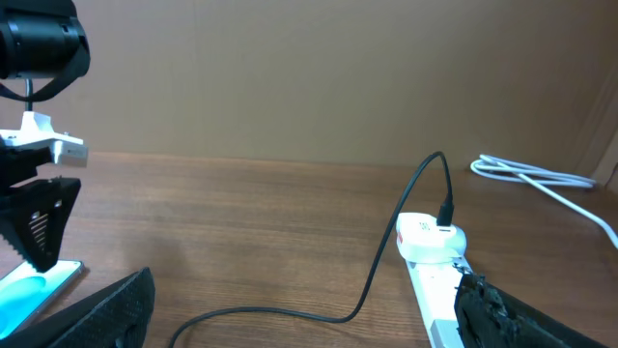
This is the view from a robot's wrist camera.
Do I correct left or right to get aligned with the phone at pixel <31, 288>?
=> Left.
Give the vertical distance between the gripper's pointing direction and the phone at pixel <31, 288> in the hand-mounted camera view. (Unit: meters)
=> 0.16 m down.
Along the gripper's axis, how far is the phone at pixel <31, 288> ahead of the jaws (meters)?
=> 0.16 m.
